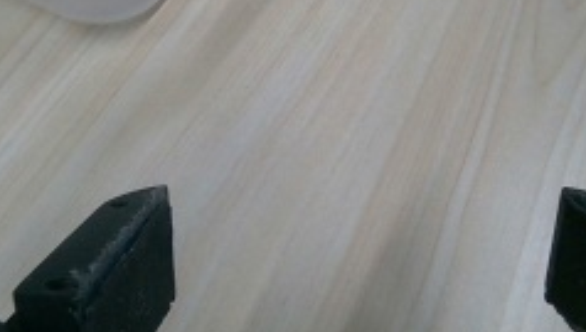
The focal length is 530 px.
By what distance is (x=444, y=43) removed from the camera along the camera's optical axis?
18.2 cm

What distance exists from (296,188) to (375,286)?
0.035 metres

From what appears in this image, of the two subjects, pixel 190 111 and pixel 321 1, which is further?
pixel 321 1

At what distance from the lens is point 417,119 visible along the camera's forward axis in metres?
0.167

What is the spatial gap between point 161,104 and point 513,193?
109mm

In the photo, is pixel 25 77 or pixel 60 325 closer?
pixel 60 325

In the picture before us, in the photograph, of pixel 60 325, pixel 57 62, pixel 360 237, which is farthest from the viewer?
pixel 57 62

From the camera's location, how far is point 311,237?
0.482 feet

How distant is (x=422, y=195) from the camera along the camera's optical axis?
0.155m

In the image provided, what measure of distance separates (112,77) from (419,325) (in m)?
0.116

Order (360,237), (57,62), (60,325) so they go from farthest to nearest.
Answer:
1. (57,62)
2. (360,237)
3. (60,325)

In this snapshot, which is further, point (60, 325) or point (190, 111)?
point (190, 111)

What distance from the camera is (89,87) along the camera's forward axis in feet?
0.540

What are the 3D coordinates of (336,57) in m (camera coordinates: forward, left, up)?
(0.176, -0.014, 0.035)

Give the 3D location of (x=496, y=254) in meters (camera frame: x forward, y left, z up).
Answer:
(0.148, -0.058, -0.025)

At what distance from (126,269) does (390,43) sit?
0.132m

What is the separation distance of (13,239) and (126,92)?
53mm

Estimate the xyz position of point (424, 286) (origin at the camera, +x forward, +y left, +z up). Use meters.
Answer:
(0.142, -0.036, -0.033)

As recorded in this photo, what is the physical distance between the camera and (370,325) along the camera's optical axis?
0.137 m

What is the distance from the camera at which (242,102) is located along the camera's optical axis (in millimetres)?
166

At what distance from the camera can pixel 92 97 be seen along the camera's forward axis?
0.535 feet

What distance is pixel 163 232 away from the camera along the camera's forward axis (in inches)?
3.47

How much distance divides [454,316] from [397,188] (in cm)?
3.9
